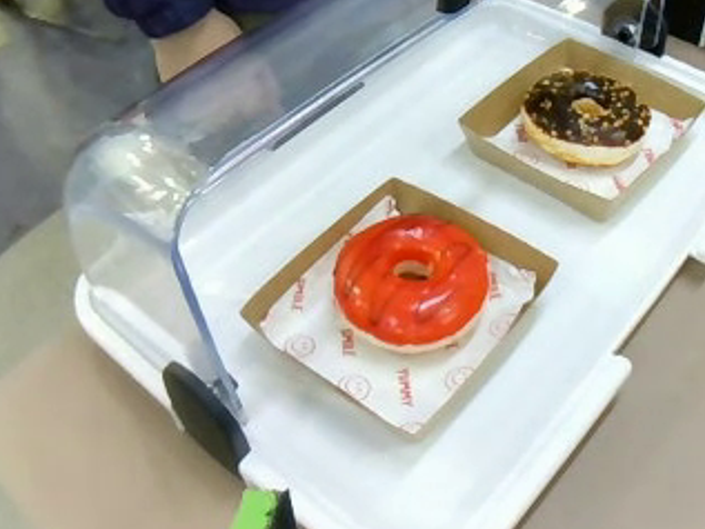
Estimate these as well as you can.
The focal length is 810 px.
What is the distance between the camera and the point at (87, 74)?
approximately 86.4 in
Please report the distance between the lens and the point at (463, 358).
approximately 17.9 in
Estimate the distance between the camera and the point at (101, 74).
approximately 86.2 in
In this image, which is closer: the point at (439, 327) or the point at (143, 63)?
the point at (439, 327)
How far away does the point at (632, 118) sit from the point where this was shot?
approximately 21.8 in
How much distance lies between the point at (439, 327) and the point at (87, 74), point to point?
approximately 79.2 in
